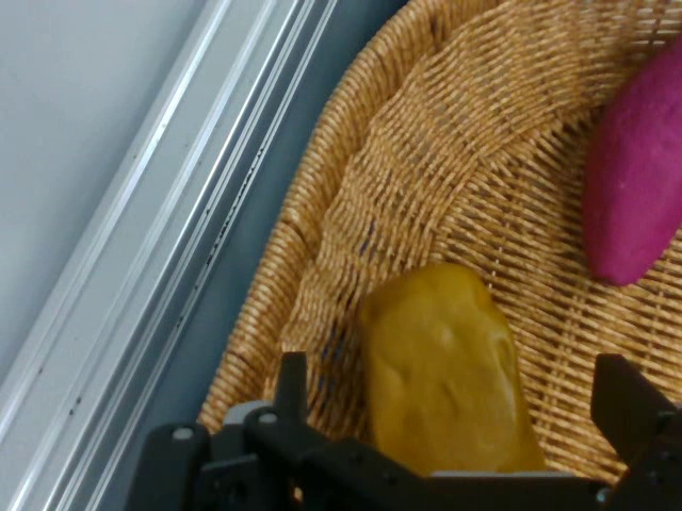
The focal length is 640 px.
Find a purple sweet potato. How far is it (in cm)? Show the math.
Pixel: (639, 181)
Edge pixels: (631, 79), (631, 282)
Size in pixels = 282 - 79 = 203 px
Physical size ≈ 7.8 cm
Depth = focal length × physical size / size in pixels = 640 × 7.8 / 203 = 24.6 cm
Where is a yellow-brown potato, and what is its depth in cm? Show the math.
Pixel: (442, 319)
Edge pixels: (366, 398), (517, 359)
Size in pixels = √((517 - 366)² + (398 - 359)²) = 156 px
Physical size ≈ 5.1 cm
Depth = focal length × physical size / size in pixels = 640 × 5.1 / 156 = 20.9 cm
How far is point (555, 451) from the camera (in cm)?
24.5
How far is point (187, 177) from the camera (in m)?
0.374
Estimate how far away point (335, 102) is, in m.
0.225
